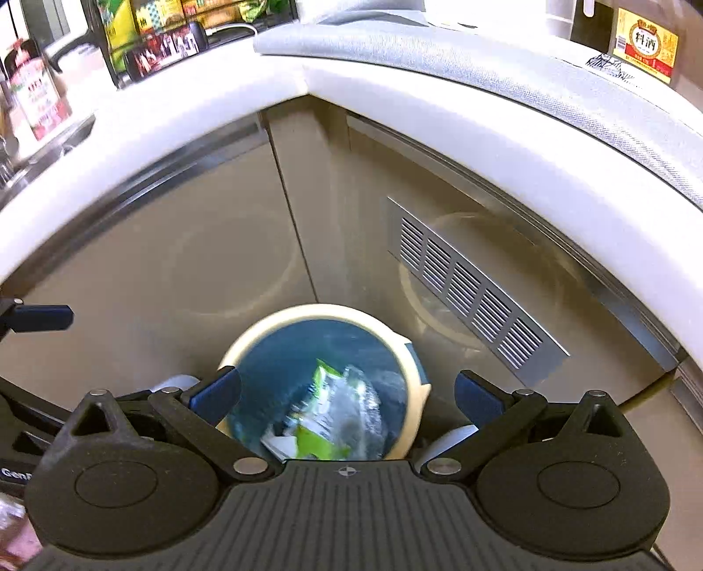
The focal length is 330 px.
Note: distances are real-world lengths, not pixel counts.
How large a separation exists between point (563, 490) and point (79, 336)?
477 mm

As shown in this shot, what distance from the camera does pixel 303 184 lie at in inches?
15.83

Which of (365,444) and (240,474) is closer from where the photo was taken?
(240,474)

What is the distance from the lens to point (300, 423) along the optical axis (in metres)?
0.453

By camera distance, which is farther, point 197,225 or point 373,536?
point 197,225

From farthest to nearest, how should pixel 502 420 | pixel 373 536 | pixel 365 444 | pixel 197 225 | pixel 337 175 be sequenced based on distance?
pixel 365 444, pixel 337 175, pixel 197 225, pixel 502 420, pixel 373 536

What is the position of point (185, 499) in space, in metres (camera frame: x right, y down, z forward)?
(-0.028, 0.035, 0.043)

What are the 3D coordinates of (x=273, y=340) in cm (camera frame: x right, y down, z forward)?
(-10.9, 6.2, 44.6)

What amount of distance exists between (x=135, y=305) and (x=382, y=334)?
12.55 inches

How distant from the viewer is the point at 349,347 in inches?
19.31

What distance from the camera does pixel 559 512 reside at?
38 millimetres

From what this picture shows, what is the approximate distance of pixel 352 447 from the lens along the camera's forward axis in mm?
472

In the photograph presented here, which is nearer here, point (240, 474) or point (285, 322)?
point (240, 474)

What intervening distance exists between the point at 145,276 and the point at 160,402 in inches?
13.07

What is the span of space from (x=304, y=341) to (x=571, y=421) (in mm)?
438

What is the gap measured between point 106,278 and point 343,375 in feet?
1.245

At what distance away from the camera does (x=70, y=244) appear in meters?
0.248

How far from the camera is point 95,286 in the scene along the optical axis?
299 millimetres

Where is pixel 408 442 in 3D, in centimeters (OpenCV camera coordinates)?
(6.1, 16.2, 33.6)

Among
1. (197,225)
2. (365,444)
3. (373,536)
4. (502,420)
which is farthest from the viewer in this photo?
(365,444)

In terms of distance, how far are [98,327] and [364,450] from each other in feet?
1.404

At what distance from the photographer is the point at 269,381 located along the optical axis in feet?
1.612

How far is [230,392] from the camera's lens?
0.371 ft
